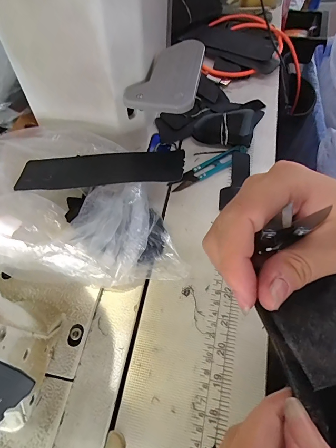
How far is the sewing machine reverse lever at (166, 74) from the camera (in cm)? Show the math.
Opposite edges: (124, 89), (197, 89)
Actual size across the line of sight ≈ 7.6 cm
Size in the image = 197 - 124 = 73 px
Focal length ≈ 290 px
Distance = focal length × actual size / size in the image = 290 × 7.6 / 73 = 30.2 cm
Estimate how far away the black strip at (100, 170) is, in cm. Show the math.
Opposite edges: (20, 175), (184, 165)
Actual size across the line of sight ≈ 17.2 cm
Size in the image = √((184 - 20)² + (175 - 165)²) = 164 px
Distance = focal length × actual size / size in the image = 290 × 17.2 / 164 = 30.4 cm
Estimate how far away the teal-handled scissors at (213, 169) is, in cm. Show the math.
Opposite edges: (173, 189), (246, 151)
Actual size across the line of sight ≈ 9.8 cm
Size in the image = √((246 - 173)² + (189 - 151)²) = 82 px
Distance = focal length × actual size / size in the image = 290 × 9.8 / 82 = 34.7 cm
